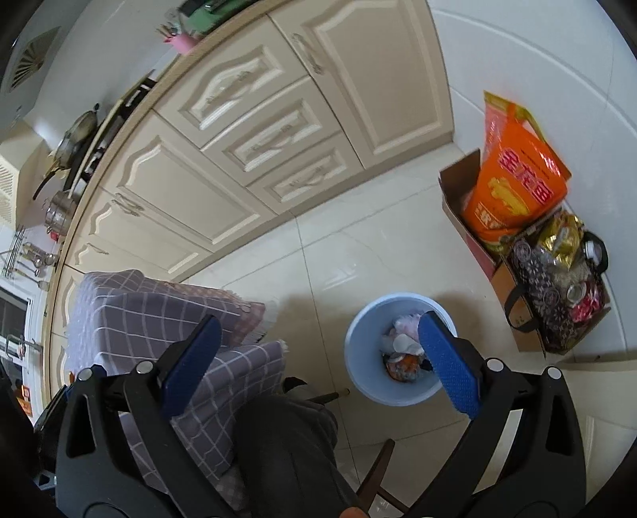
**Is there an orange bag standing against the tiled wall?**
Yes, an orange bag is standing against the tiled wall.

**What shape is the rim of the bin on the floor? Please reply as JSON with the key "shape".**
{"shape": "round"}

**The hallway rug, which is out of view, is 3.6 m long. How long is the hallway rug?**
3.6 m

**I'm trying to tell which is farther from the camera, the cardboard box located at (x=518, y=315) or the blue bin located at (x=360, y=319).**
The blue bin.

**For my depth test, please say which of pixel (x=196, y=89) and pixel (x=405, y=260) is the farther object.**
Pixel (x=405, y=260).

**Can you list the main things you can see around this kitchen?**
Cabinets, pans, checkered cloth, bin, cardboard boxes, orange bag

